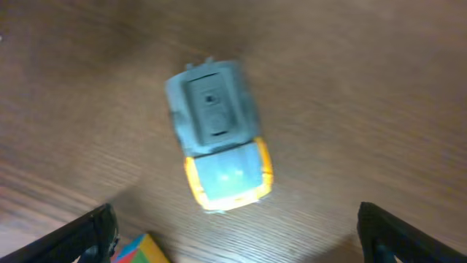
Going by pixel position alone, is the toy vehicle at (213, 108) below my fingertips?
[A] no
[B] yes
A

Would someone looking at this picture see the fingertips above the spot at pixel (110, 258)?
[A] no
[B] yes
B

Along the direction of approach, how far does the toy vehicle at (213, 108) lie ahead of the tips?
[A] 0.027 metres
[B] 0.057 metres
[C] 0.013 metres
B

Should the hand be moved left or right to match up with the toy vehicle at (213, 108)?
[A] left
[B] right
A

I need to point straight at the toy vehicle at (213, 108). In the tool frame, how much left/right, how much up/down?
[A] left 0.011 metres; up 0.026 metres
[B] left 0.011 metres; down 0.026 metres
A

